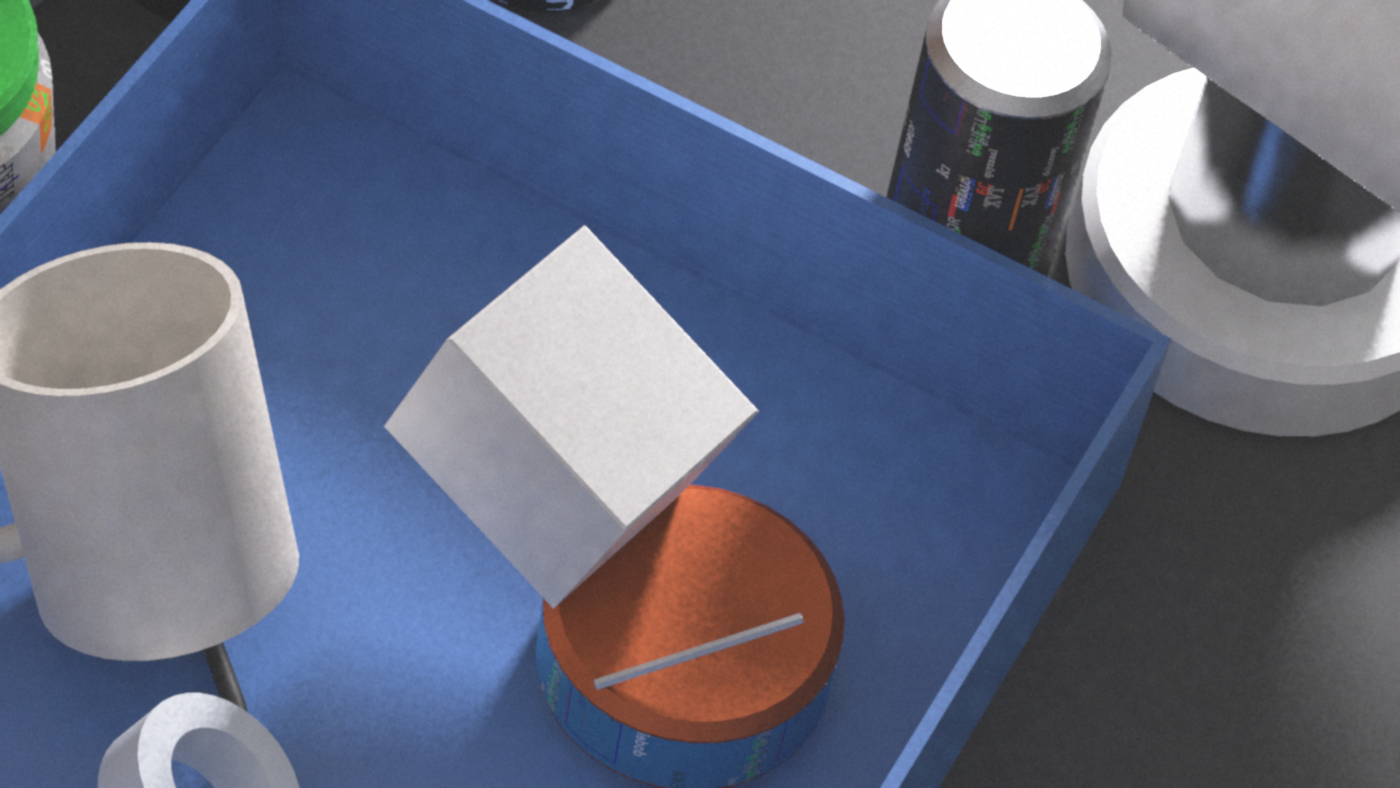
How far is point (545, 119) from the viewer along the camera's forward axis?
3.752 feet

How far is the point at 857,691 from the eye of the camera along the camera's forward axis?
108.1 centimetres

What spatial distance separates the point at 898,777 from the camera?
0.982 m

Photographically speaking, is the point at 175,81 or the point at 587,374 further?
the point at 175,81

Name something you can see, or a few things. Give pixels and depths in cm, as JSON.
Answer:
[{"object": "box", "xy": [568, 415], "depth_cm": 99.6}, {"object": "can", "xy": [1002, 121], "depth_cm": 104.9}]

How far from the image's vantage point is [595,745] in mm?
1048

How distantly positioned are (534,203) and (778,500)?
0.427 ft

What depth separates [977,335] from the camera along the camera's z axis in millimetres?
1113

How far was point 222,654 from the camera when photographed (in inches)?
41.67

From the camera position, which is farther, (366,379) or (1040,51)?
(366,379)

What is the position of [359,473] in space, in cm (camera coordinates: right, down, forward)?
(-10.0, 2.3, 110.6)

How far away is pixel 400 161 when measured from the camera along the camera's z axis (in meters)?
1.177

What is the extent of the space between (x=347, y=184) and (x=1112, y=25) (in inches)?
10.40

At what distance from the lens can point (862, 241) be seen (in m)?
1.109

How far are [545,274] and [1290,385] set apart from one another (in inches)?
9.86

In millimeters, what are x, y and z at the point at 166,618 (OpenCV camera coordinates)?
(-144, 61, 1016)

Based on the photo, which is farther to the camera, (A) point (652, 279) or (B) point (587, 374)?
(A) point (652, 279)

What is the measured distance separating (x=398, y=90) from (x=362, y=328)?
0.082 m
